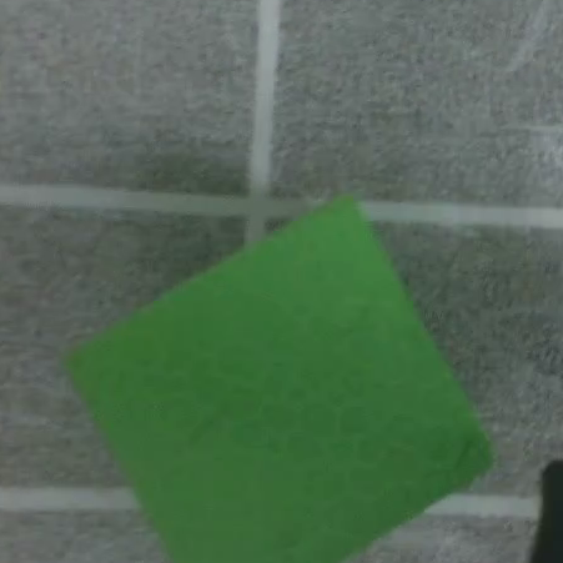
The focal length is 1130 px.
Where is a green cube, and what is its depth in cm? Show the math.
Position in the image: (274, 396)
Endpoints: (137, 496), (426, 333)
Size in pixels = √((426 − 137)² + (496 − 333)²) = 332 px
True size ≈ 3.5 cm
Depth = focal length × true size / size in pixels = 1130 × 3.5 / 332 = 11.9 cm
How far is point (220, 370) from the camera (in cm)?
11.9
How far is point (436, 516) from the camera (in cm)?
15.4
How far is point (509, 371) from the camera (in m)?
0.16
